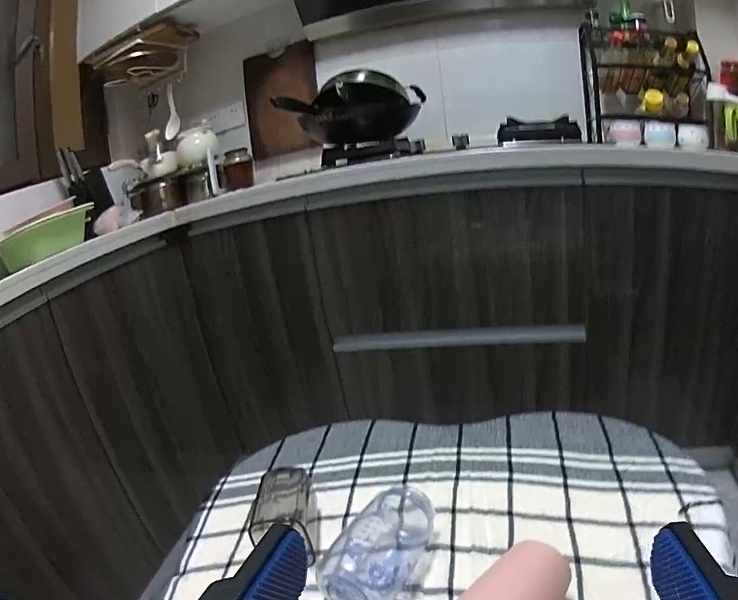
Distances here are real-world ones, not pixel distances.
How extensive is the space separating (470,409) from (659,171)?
27.73 inches

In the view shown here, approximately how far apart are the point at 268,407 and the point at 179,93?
1252 mm

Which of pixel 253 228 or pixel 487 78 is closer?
pixel 253 228

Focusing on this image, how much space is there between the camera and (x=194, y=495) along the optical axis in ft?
3.83

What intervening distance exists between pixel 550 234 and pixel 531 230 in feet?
0.13

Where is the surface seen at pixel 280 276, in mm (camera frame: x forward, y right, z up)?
(1171, -216, 61)

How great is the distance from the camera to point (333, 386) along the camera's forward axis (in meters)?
1.23

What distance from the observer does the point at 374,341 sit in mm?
1151

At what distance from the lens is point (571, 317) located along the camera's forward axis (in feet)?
3.24

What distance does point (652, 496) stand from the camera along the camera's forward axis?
1.318 feet

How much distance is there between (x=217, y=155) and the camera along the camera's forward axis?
5.234 feet

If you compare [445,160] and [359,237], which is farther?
[359,237]

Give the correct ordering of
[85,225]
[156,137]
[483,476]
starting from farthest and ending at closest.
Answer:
[156,137]
[85,225]
[483,476]

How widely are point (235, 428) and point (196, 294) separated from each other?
16.30 inches

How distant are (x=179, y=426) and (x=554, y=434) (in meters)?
0.96

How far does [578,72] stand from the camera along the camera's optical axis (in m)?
1.30

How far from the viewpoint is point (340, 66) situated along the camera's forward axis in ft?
4.99

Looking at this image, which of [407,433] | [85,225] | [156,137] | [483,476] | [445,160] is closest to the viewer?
[483,476]

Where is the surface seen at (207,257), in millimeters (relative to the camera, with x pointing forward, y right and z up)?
(1215, -423, 123)

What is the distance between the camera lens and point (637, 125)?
1.07 meters

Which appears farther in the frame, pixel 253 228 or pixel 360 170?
pixel 253 228

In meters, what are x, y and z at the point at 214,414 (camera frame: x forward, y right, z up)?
(1.310, -0.451, -0.303)

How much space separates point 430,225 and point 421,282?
0.13 metres
